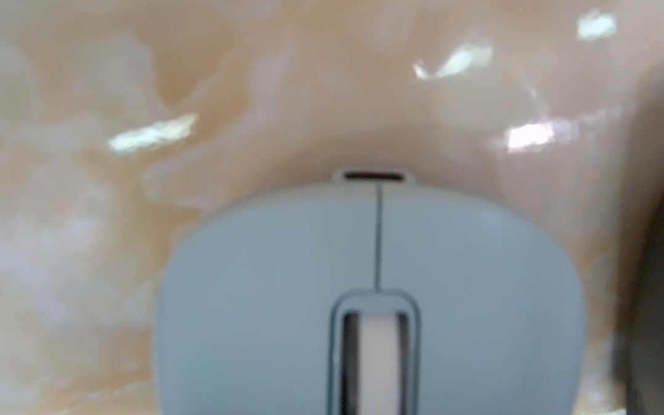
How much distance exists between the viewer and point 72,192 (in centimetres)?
6.8

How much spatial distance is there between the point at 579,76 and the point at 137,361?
94mm

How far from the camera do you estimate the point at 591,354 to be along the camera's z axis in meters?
0.081

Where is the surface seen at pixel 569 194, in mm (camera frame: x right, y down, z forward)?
(38, -2, 64)

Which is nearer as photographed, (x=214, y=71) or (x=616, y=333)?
(x=214, y=71)

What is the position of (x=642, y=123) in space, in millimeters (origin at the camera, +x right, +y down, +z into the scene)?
(46, -12, 57)

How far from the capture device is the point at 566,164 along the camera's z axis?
0.201 feet

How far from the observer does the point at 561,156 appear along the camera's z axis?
0.199 ft

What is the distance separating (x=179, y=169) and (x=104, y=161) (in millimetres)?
11

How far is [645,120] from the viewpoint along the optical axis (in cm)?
5.7

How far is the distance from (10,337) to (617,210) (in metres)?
0.114

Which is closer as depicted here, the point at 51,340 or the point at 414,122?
the point at 414,122

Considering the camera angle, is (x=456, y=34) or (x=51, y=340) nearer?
(x=456, y=34)

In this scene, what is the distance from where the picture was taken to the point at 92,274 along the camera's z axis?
77mm

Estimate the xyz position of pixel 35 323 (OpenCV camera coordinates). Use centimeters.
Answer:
(-5.6, 2.1, 8.4)

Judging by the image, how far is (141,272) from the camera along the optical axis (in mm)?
76

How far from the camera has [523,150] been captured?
0.060m

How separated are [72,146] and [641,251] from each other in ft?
0.306

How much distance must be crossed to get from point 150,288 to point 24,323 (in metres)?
0.028

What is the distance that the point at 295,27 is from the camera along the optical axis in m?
0.053
